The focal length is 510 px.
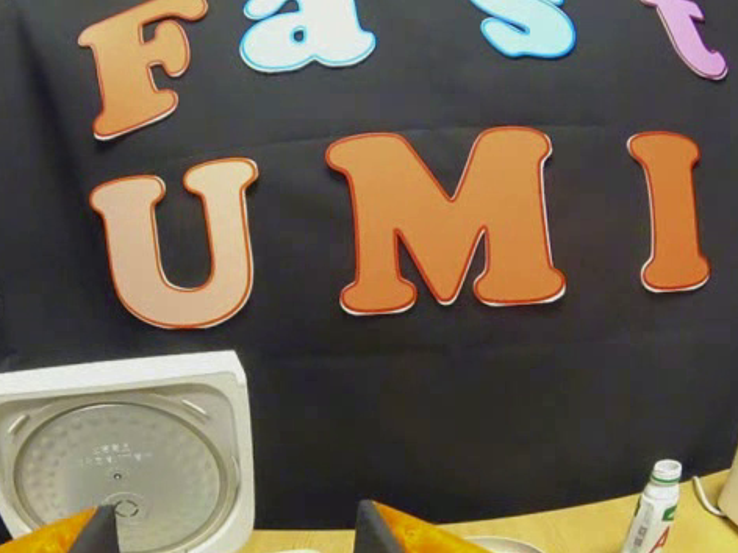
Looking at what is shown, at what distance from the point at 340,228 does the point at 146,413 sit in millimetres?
487

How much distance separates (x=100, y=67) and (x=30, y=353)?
681 millimetres

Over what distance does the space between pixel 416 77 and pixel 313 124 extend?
191 millimetres

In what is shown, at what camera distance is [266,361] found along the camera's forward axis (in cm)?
76.4

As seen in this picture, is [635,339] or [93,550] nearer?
[93,550]

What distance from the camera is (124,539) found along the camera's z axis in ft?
1.131

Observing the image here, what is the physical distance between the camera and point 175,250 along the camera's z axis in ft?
2.596

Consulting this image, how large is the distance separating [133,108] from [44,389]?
0.709m

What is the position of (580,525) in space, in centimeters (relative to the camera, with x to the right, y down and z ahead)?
(36.2, 41.6, 64.5)

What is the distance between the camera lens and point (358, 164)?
0.742 meters

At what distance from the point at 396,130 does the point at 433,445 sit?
0.552m

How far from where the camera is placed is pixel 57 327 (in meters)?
0.829

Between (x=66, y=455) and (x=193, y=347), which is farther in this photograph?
(x=193, y=347)

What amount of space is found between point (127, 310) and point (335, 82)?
1.898ft

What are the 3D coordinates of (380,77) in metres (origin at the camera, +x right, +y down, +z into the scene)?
(0.036, -0.362, 0.752)

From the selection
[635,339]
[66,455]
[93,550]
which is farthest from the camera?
[635,339]

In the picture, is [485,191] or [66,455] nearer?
[66,455]

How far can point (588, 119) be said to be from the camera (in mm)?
724

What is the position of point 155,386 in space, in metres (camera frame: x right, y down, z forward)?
(-0.150, 0.090, 0.324)

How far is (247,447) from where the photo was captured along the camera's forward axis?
364 mm

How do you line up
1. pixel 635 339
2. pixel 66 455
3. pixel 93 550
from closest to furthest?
pixel 93 550
pixel 66 455
pixel 635 339

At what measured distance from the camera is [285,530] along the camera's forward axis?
0.756 meters

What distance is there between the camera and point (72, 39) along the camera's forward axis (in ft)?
2.604
